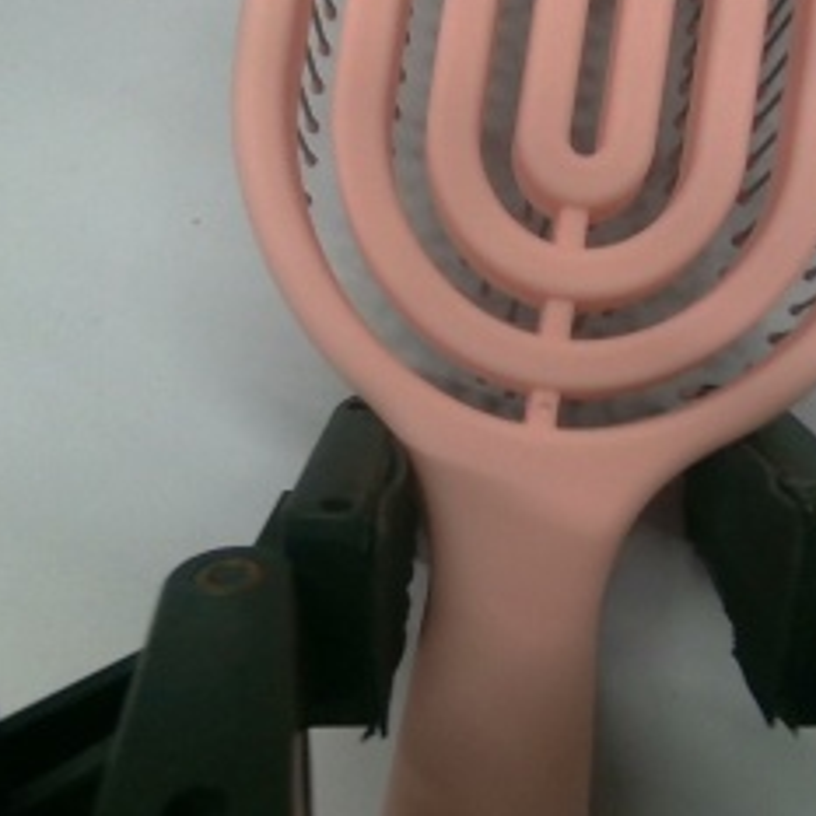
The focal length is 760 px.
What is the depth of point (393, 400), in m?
0.079
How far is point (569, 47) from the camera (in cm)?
7.8
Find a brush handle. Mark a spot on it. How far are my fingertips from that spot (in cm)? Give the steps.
Where the fingertips would meet: at (549, 439), depth ≈ 11.2 cm
Brush handle: at (499, 719), depth ≈ 7.8 cm
Forward = object depth − fingertip depth = 7.8 − 11.2 = -3.4 cm
Right of the fingertips ≈ -0.8 cm
Down from the fingertips ≈ 2.7 cm
Straight-line distance = √(forward² + right² + down²) = √((-3.4)² + (-0.8)² + 2.7²) = 4.4 cm
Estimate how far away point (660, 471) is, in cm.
7.8
